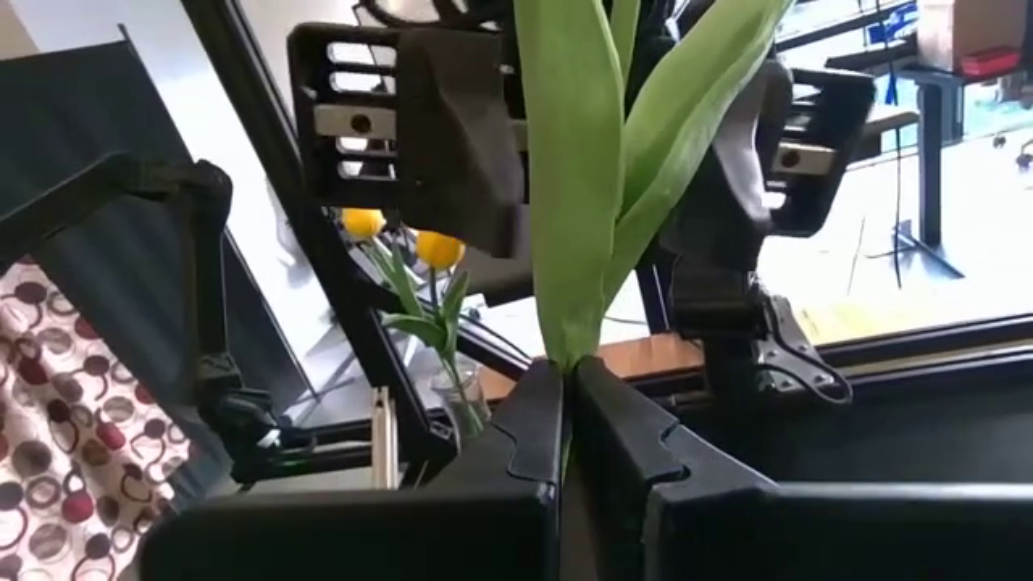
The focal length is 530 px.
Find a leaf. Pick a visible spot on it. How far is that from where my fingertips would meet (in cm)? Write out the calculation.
Where the fingertips would meet: pixel (577, 381), depth ≈ 10.9 cm
Leaf: pixel (565, 42), depth ≈ 9.5 cm
Forward = object depth - fingertip depth = 9.5 - 10.9 = -1.4 cm
Right of the fingertips ≈ -0.3 cm
Down from the fingertips ≈ -6.4 cm
Total distance = √(forward² + right² + down²) = √((-1.4)² + (-0.3)² + (-6.4)²) = 6.6 cm
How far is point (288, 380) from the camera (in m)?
2.71
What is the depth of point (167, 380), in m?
2.13
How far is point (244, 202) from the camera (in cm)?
278.9
